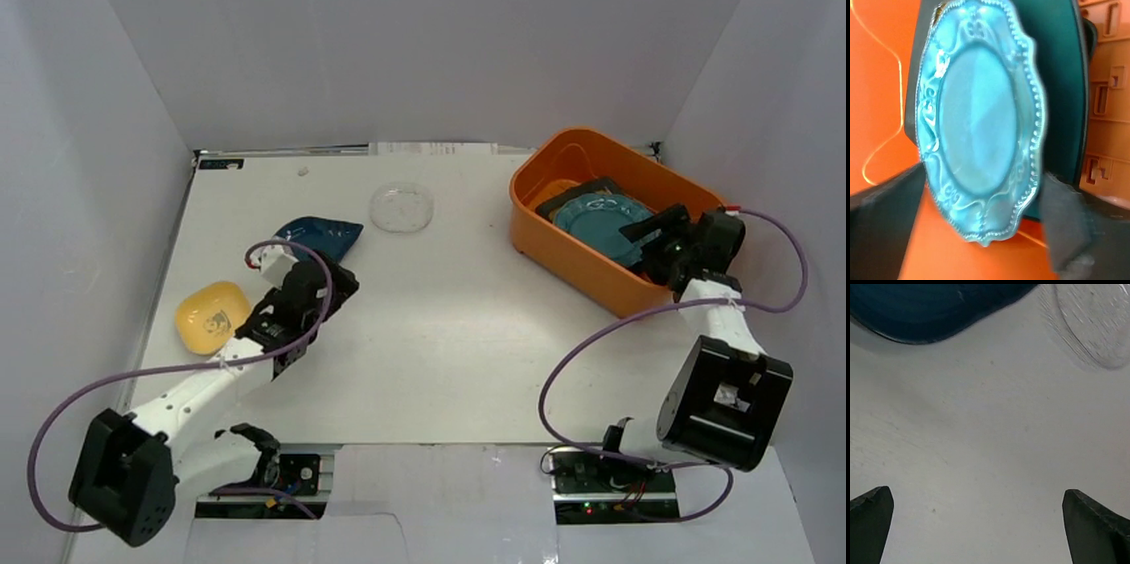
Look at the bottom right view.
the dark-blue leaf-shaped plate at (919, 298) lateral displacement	44 millimetres to the left
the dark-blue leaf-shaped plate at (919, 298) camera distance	231 millimetres
